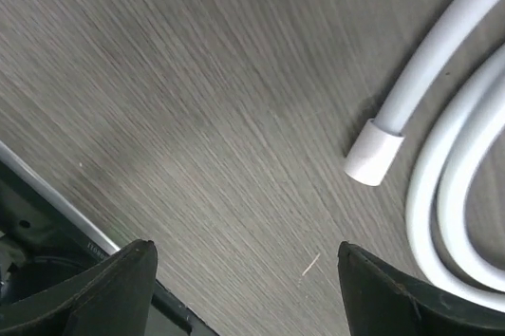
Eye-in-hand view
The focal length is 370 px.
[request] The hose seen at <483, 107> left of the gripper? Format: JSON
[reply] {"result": false}
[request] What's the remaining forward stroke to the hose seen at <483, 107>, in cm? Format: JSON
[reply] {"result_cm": 6.1}
